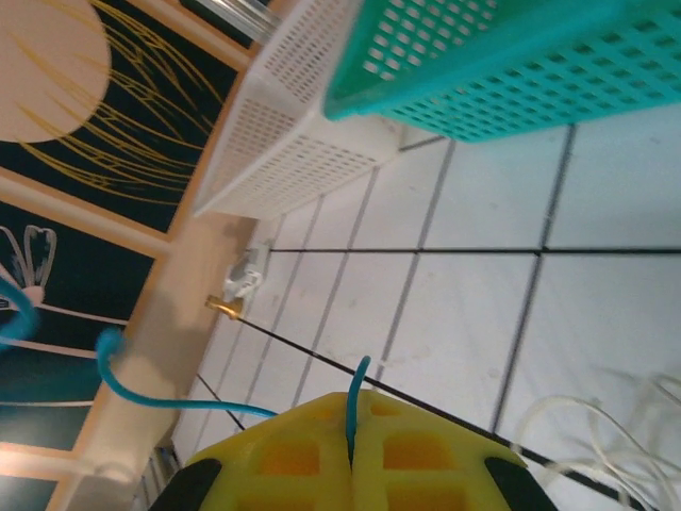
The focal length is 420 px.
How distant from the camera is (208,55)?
0.699 meters

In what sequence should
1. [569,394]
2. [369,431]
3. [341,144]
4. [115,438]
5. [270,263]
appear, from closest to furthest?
[369,431]
[569,394]
[341,144]
[270,263]
[115,438]

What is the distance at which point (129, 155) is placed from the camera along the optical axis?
64.6 centimetres

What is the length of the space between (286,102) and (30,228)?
410 millimetres

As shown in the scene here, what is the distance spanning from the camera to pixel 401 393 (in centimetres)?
27.0

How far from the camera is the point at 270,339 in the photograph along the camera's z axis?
0.464m

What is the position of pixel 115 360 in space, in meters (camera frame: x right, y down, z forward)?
(-0.345, 0.154, 0.641)

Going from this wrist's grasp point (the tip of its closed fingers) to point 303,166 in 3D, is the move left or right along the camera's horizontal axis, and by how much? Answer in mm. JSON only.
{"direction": "left", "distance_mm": 36}

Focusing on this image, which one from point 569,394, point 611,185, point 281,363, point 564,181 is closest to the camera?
point 569,394

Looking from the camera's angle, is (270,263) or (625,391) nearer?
(625,391)

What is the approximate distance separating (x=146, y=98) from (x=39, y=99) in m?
0.140

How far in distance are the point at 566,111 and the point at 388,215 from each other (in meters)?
0.169

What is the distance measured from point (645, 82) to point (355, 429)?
194 mm

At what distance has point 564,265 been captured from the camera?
21.1 centimetres

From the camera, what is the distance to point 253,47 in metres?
0.737

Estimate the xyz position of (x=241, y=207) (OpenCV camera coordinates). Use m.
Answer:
(-0.124, -0.066, 0.525)

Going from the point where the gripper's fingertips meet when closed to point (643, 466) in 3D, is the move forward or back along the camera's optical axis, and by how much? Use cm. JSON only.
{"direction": "forward", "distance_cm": 6.2}

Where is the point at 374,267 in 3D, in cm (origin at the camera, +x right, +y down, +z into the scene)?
(2.8, 0.6, 35.1)

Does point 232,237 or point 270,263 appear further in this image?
point 232,237

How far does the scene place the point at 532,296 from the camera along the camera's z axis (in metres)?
0.219

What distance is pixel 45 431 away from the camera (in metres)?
0.598

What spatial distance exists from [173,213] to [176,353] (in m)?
0.229

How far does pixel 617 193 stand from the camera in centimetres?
20.2

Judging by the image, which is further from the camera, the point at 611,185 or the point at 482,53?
the point at 611,185

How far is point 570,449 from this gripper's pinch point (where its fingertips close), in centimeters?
13.5

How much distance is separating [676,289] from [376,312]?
0.193m

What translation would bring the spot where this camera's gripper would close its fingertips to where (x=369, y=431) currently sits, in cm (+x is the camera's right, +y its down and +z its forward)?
(0.3, -0.5, -2.2)
